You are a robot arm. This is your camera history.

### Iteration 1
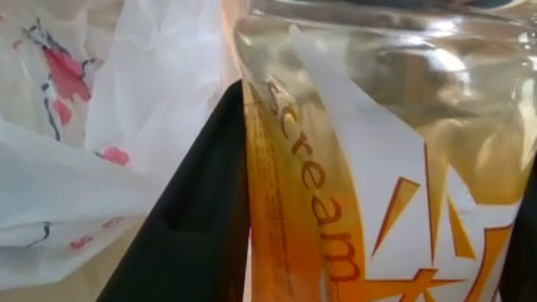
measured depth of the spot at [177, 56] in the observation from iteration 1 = 0.347 m.

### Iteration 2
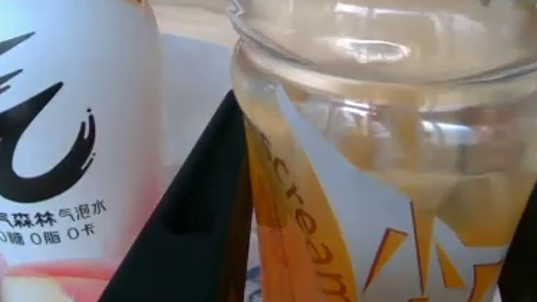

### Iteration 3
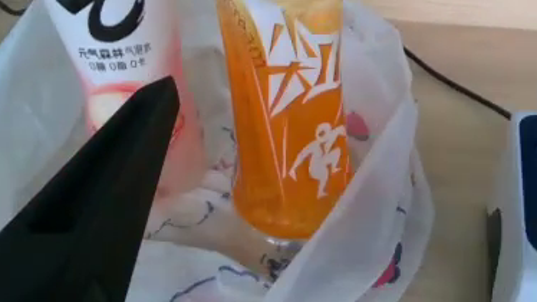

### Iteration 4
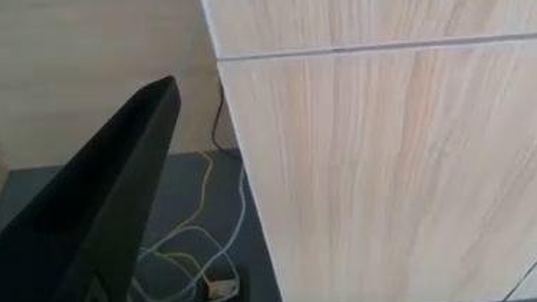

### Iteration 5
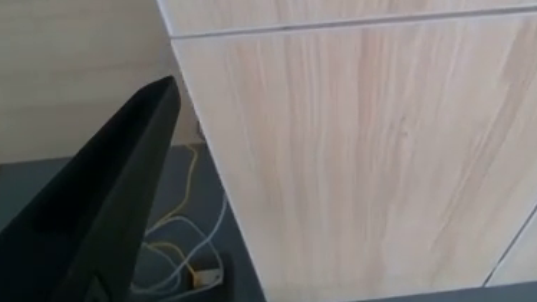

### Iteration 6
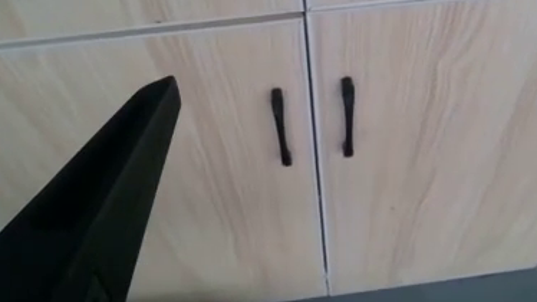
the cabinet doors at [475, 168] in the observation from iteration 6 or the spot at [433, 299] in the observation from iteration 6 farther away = The spot at [433, 299] in the observation from iteration 6.
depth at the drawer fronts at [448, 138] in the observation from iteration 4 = 0.529 m.
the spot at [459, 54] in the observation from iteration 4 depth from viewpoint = 0.411 m.
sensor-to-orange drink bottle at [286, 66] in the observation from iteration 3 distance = 0.189 m.
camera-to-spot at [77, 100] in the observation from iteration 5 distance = 1.192 m.
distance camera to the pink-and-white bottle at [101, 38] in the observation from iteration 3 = 0.233 m.
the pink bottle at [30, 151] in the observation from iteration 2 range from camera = 0.129 m.
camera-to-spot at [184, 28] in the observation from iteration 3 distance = 0.369 m.
